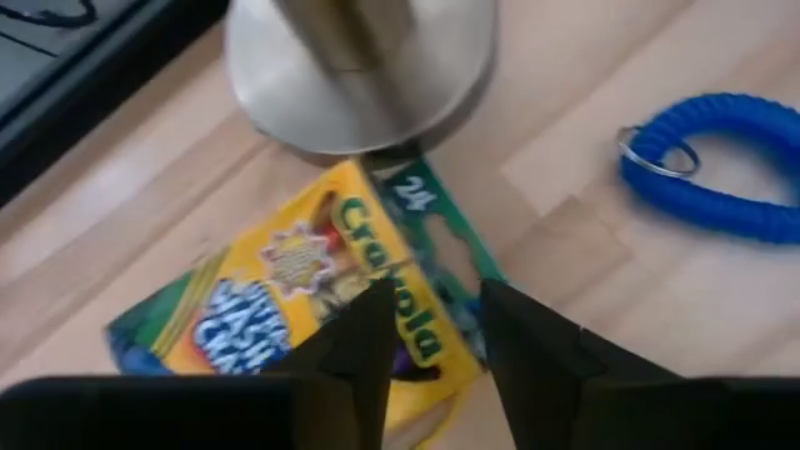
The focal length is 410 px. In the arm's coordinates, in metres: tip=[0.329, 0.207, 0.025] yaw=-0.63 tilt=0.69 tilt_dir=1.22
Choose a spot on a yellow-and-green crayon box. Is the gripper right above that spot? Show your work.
Yellow-and-green crayon box: at (229, 318)
Where the gripper would land: (440, 298)
Offset right in the image ≈ -0.063 m
Offset up in the image ≈ -0.004 m
Image right, in the arm's axes = (cos(yaw), sin(yaw)) = (cos(-0.63), sin(-0.63)) = (0.808, -0.589)
Image up, in the arm's axes = (-sin(yaw), cos(yaw)) = (0.589, 0.808)
Move = offset right · image right + offset up · image up = -0.063 · (0.808, -0.589) + (-0.004) · (0.589, 0.808) = (-0.053, 0.034) m
Goal = tip + move = (0.329, 0.207) + (-0.053, 0.034) = (0.276, 0.241) m
Distance to move = √((-0.053)² + 0.034²) = 0.063 m
Lined up (within 0.02 m)? 0.063 ≥ 0.02, so no
